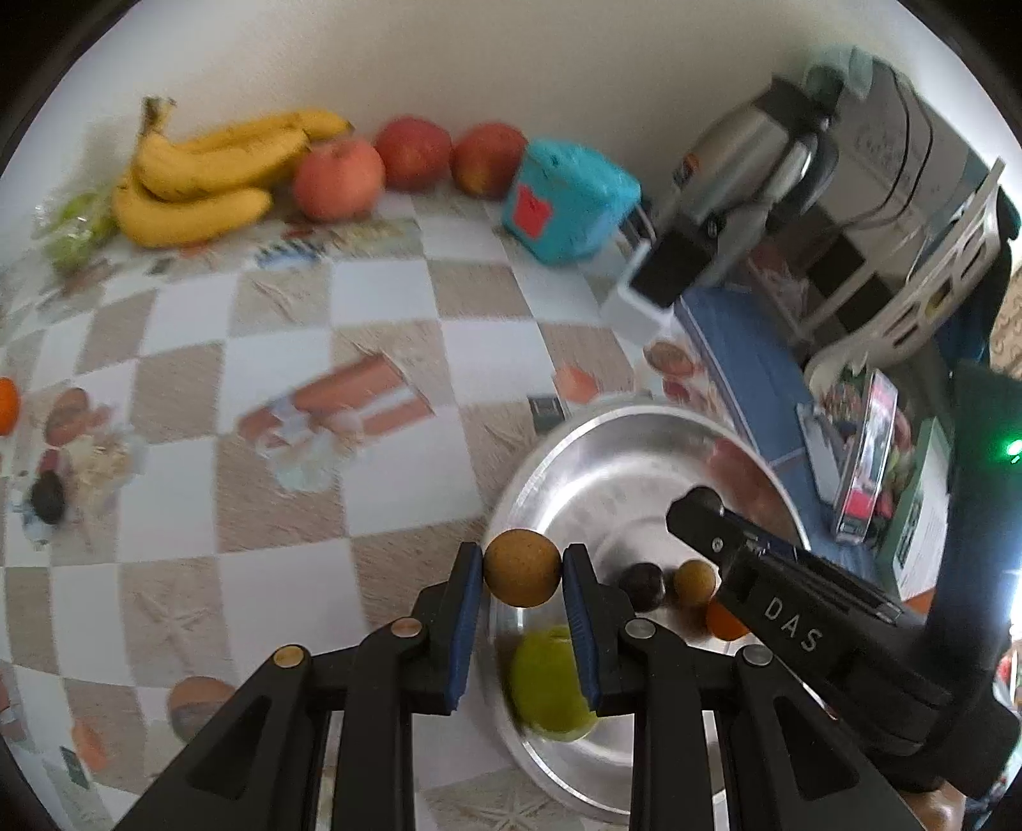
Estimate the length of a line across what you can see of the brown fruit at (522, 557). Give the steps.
Real size ≈ 2.6 cm
Opposite edges: (522, 528), (522, 608)
Apparent size = 608 - 528 = 80 px
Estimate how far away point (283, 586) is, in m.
0.143
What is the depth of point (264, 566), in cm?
14.3
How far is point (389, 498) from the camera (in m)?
0.176
